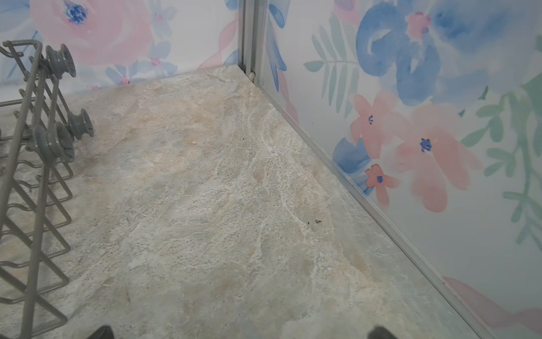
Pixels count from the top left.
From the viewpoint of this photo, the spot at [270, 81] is 491 millimeters away.
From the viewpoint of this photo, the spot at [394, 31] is 275 millimeters away.
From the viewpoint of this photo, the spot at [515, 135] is 217 millimeters away.
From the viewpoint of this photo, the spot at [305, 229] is 256 millimeters away.
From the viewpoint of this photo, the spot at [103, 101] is 353 millimeters away.
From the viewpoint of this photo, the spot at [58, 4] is 327 millimeters away.
